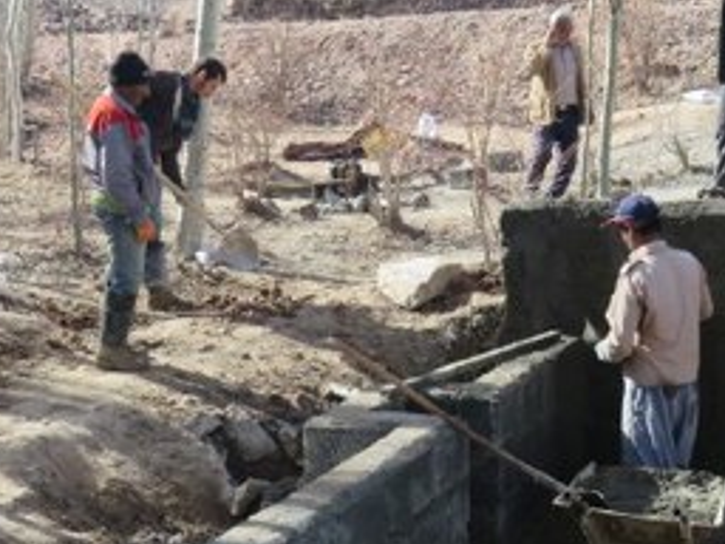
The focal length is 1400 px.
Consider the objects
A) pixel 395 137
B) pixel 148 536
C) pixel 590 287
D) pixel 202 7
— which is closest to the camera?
pixel 148 536

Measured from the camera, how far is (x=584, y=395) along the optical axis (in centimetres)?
557

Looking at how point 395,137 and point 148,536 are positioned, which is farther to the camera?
point 395,137

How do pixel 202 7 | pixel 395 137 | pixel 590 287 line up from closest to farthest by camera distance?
pixel 590 287 → pixel 202 7 → pixel 395 137

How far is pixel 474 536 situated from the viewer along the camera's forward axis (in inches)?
186

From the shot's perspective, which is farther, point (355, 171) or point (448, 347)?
point (355, 171)

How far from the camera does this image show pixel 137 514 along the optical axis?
4426mm

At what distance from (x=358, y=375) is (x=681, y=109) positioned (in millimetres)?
9013

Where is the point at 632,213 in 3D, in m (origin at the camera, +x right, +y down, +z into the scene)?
(0.93, -0.20, 4.82)

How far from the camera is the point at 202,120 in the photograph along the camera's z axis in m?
7.23

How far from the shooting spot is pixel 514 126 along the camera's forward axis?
63.0 ft

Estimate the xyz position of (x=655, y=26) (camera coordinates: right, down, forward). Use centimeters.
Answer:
(423, -353, 2013)

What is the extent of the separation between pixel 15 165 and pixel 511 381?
9.61 metres

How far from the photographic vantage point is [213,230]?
823 cm

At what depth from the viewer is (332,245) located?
29.7ft

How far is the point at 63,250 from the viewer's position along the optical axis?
27.5 feet

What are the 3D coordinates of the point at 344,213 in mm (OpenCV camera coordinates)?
(-134, -427, 10308)

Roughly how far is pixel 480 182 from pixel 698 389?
2809 mm

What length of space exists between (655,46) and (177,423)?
53.1ft

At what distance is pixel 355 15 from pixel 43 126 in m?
10.6

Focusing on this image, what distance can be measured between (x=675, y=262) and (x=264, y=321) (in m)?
2.18

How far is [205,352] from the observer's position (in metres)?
5.85

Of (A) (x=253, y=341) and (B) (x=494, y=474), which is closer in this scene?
(B) (x=494, y=474)
